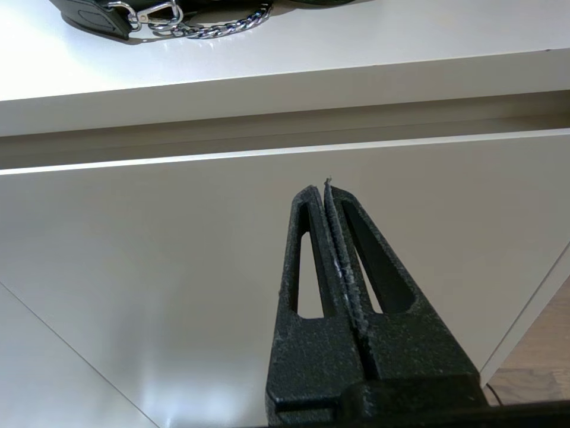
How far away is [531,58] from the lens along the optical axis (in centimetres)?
20.3

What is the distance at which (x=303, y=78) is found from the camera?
0.21 m

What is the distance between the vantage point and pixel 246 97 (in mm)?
213

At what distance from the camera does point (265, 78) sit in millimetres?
210

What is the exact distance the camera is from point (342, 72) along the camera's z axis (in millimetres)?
208

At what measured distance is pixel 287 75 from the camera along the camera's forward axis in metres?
0.21

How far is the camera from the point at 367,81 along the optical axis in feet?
0.69

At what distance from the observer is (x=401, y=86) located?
21.1 cm

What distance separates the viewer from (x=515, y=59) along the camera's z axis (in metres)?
0.20
